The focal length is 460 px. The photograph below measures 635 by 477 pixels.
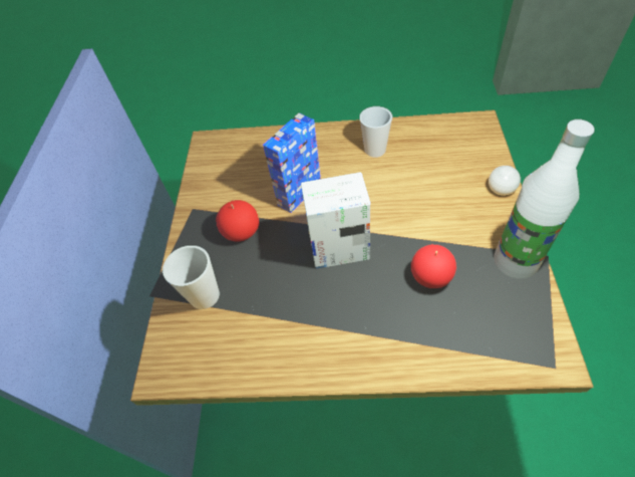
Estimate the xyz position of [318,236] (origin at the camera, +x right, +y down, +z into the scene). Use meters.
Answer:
(0.002, -0.003, 0.757)

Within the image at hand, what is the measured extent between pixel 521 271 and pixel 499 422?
2.626 ft

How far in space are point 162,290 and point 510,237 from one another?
2.002 feet

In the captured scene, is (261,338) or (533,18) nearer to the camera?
(261,338)

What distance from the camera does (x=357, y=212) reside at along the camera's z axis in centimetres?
72.2

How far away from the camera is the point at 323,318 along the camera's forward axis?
2.545 ft

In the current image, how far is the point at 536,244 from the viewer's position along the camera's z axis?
0.705 m

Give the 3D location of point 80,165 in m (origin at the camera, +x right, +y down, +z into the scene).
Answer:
(-0.450, -0.139, 0.869)

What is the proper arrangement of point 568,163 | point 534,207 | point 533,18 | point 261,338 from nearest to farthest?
1. point 568,163
2. point 534,207
3. point 261,338
4. point 533,18

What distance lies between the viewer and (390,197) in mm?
920

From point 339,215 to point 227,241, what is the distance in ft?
0.896

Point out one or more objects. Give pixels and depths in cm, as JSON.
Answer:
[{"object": "cup", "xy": [375, 134], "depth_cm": 92.6}, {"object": "bottle", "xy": [543, 206], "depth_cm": 64.1}, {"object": "box", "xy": [338, 219], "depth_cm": 72.9}, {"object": "ball", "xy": [504, 180], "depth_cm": 85.7}]

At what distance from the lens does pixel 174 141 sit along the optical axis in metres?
2.243

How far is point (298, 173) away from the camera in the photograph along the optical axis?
2.848ft

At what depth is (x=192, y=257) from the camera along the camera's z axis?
778 millimetres

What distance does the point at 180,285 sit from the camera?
28.25 inches

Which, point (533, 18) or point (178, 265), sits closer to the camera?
point (178, 265)

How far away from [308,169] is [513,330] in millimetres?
464
